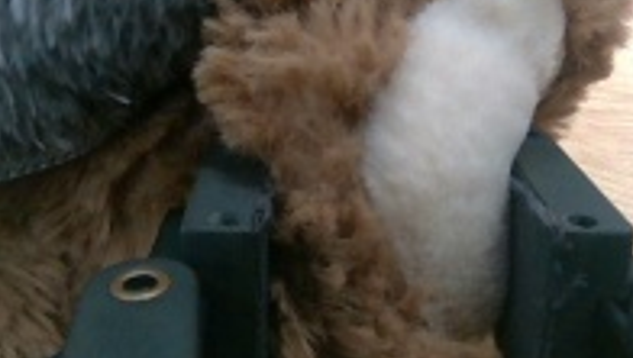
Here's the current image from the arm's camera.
<question>Tell me which of the spot at 615,214 and the spot at 566,95 sits nearer to the lens.</question>
<answer>The spot at 615,214</answer>
<question>Tell me which of the spot at 1,72 and the spot at 540,179 sits nearer to the lens.</question>
<answer>The spot at 540,179</answer>
<question>Tell me which of the spot at 66,269 and the spot at 221,208 sits nearer to the lens.</question>
<answer>The spot at 221,208</answer>
